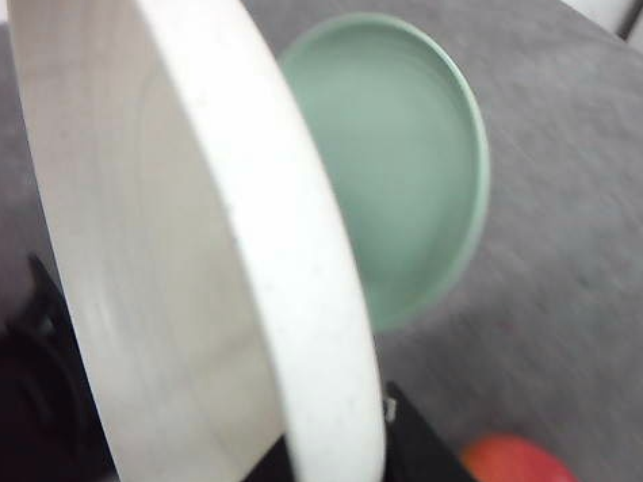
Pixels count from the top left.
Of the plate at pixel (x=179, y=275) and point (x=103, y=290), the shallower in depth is the plate at pixel (x=179, y=275).
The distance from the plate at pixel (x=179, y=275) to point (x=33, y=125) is 75 millimetres.
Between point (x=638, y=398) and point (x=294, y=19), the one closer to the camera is point (x=638, y=398).
